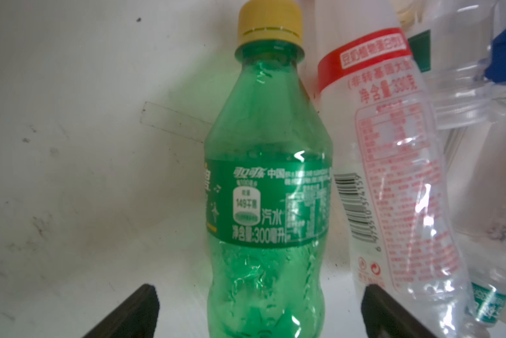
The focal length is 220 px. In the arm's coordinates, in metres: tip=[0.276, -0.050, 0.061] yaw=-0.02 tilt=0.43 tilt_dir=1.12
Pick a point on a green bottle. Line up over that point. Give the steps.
Green bottle: pixel (269, 146)
Where the gripper would land: (261, 296)
Error right in the picture ≈ 0.002 m
Error up in the picture ≈ 0.061 m
Picture right, in the arm's axes = (cos(yaw), sin(yaw)) = (cos(-0.02), sin(-0.02)) = (1.000, -0.020)
Picture up, in the arm's axes = (-sin(yaw), cos(yaw)) = (0.020, 1.000)
Move = error right × picture right + error up × picture up = 0.002 × (1.000, -0.020) + 0.061 × (0.020, 1.000) = (0.003, 0.061) m
New position = tip + move = (0.276, -0.050) + (0.003, 0.061) = (0.279, 0.011) m
Length of the move = √(0.003² + 0.061²) = 0.061 m
Lined up already (within 0.02 m)? 0.061 ≥ 0.02, so no
